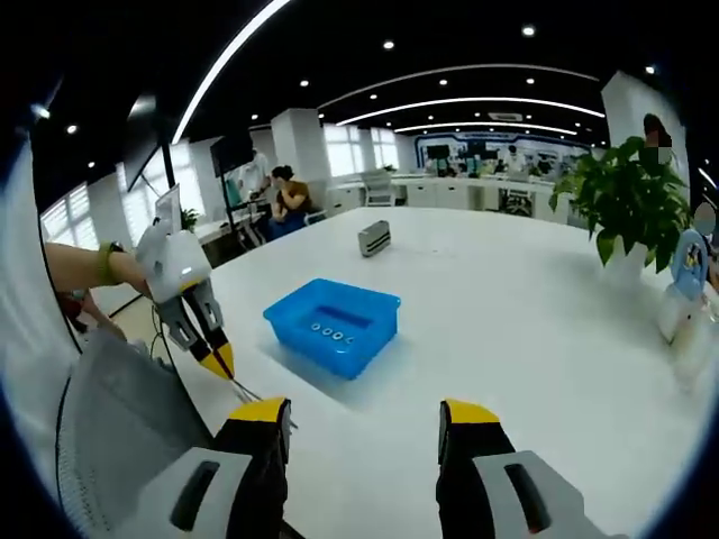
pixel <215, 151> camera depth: 1.56 m
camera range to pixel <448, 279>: 0.45 m
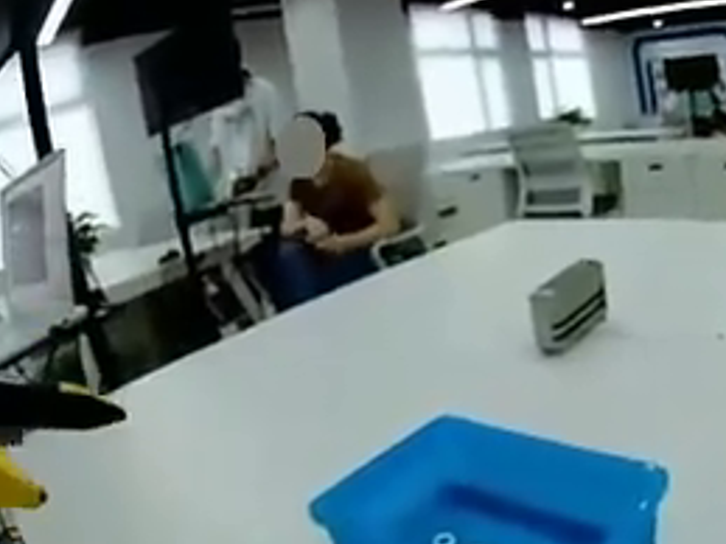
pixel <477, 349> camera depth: 0.62 m
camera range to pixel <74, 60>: 3.99 m
